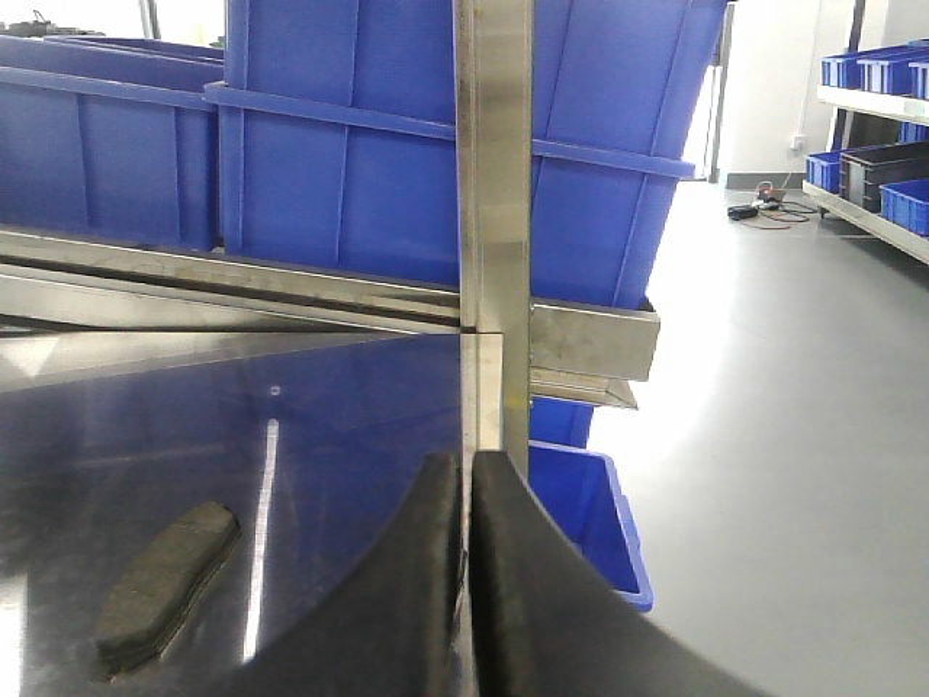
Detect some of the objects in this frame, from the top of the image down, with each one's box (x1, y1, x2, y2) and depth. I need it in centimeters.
blue plastic bin: [208, 0, 726, 309]; 69.1 cm
blue plastic bin: [44, 35, 224, 64]; 103.2 cm
blue plastic bin: [0, 38, 221, 250]; 74.5 cm
blue plastic bin: [530, 398, 594, 447]; 134.6 cm
blue plastic bin: [530, 443, 655, 611]; 126.9 cm
dark brown oblong object: [94, 502, 240, 675]; 33.0 cm

